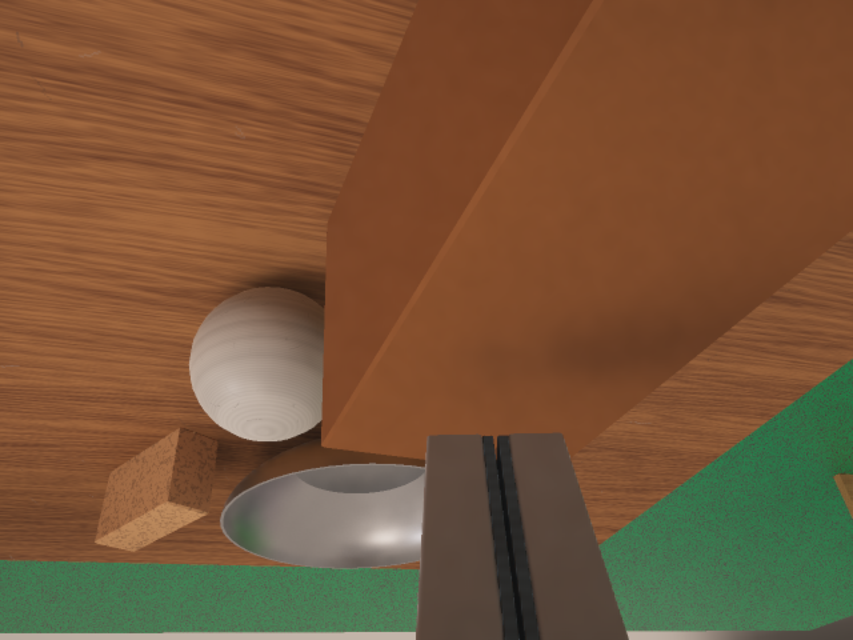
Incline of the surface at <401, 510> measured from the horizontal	34°
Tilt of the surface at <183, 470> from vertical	0°
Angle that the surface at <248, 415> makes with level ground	21°
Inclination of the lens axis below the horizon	37°
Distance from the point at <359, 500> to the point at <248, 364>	18 cm
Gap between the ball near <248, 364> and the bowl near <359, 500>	4 cm
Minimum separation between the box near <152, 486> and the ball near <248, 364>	7 cm
